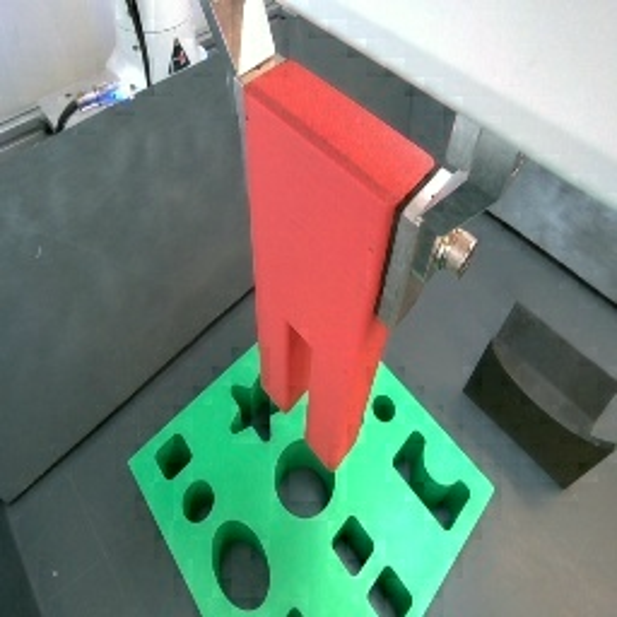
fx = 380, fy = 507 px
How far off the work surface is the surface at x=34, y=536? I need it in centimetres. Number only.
0.0
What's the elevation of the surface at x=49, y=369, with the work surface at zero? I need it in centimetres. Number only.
5.8
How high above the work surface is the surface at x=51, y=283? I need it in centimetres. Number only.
10.0
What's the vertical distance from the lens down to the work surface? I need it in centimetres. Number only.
37.2
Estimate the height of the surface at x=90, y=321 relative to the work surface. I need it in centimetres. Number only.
6.3
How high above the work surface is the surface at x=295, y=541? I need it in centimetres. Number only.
4.9
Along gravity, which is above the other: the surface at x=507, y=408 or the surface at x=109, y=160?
surface at x=109, y=160
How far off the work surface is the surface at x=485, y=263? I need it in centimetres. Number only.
0.0
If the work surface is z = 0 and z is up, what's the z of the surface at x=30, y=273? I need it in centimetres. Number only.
11.3
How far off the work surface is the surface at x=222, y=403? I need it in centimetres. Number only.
5.0
